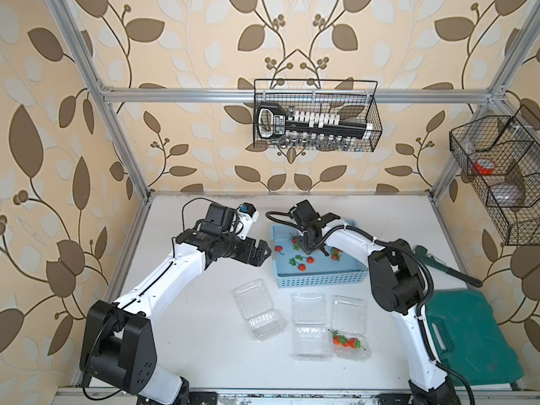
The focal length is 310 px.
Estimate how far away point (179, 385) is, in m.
0.66
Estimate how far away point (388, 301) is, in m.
0.61
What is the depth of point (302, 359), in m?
0.79
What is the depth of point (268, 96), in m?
0.93
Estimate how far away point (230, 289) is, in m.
0.95
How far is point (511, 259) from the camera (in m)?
0.89
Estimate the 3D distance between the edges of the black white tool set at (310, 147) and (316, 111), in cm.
11.5
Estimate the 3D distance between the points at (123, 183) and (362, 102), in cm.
88.6
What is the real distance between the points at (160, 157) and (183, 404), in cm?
83.4
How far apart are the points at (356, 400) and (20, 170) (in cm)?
95.8
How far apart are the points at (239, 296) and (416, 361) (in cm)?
51.0
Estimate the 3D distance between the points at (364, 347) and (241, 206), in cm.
50.4
